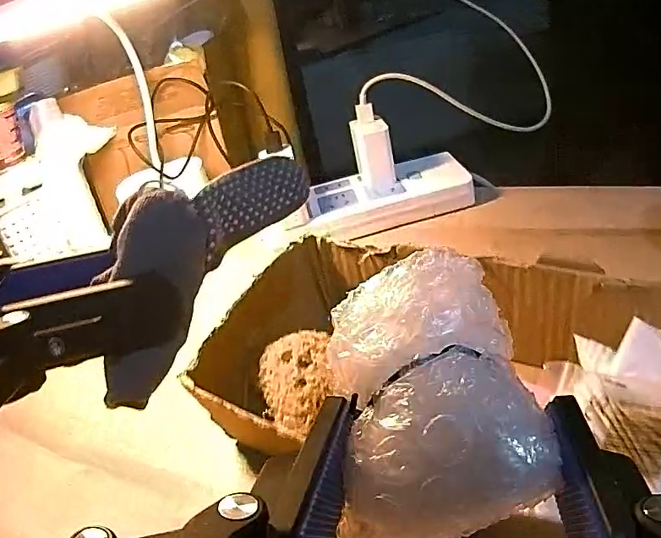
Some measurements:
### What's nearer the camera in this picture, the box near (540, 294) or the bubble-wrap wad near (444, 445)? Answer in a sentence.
Of the box near (540, 294) and the bubble-wrap wad near (444, 445), the camera is closer to the bubble-wrap wad.

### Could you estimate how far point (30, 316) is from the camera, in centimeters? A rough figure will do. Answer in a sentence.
Measured from the camera, point (30, 316) is 12 centimeters away.

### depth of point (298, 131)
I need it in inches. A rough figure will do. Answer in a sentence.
The z-distance from the camera to point (298, 131) is 24 inches.

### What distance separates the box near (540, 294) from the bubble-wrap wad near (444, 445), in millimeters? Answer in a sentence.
The direct distance between the box near (540, 294) and the bubble-wrap wad near (444, 445) works out to 184 millimeters.

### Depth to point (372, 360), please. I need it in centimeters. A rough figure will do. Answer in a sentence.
Point (372, 360) has a depth from the camera of 11 centimeters.

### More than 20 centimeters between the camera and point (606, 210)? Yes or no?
yes

